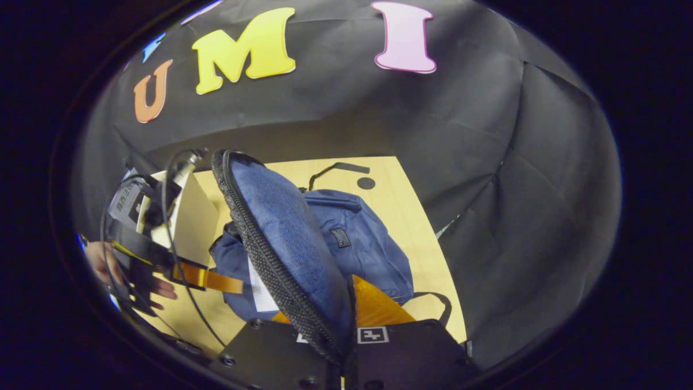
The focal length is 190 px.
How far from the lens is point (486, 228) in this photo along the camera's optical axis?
63.1 centimetres

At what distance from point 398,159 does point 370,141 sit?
0.448 feet

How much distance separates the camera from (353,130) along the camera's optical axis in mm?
591

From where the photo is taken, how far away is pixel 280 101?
1.590 ft

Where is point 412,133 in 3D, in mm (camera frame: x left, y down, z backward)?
(-224, -244, -595)

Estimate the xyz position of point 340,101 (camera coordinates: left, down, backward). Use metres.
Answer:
(0.016, -0.317, -0.503)

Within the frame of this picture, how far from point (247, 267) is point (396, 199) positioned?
17.44 inches

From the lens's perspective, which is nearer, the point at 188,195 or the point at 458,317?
the point at 458,317

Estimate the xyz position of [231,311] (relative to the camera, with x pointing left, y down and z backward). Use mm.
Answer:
(268, 298, -296)

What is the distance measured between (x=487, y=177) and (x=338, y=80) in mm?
703

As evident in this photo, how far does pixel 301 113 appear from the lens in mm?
523

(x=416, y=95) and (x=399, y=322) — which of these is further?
(x=416, y=95)

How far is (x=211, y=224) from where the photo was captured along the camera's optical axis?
447mm

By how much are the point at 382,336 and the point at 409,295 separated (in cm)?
28.6

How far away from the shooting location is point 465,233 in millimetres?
743

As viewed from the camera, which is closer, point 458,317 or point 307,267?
point 307,267

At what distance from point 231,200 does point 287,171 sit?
0.595m

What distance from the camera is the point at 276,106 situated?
496 mm

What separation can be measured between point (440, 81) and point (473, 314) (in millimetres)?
1045

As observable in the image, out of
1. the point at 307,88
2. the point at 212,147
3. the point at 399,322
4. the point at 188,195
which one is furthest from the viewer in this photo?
the point at 212,147

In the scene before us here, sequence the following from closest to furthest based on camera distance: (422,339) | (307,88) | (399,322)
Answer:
(422,339)
(399,322)
(307,88)

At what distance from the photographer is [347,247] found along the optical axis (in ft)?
1.232

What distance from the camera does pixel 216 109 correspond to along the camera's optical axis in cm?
46.2
